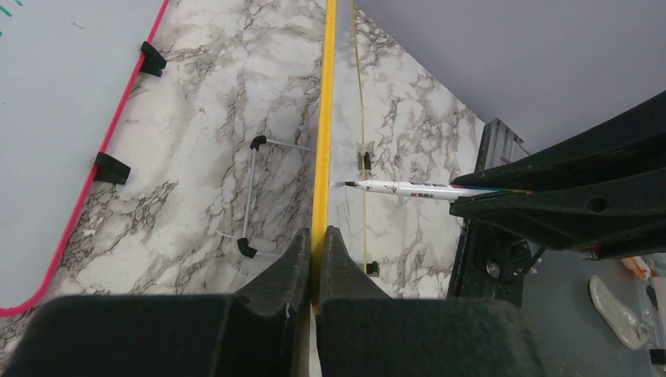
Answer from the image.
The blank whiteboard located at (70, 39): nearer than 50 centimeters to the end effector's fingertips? Yes
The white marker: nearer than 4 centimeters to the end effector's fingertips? No
